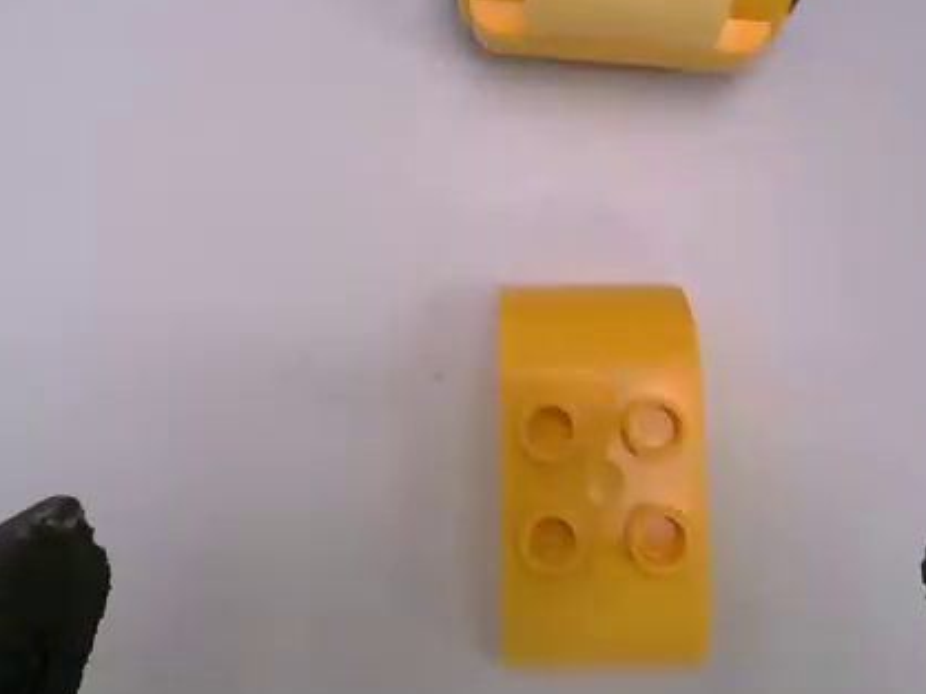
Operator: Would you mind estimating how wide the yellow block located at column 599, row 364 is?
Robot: To grasp the yellow block located at column 599, row 364, the gripper must open about 1.2 inches.
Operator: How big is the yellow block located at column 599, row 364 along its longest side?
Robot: Taking its longest dimension, the yellow block located at column 599, row 364 measures about 2.3 inches.
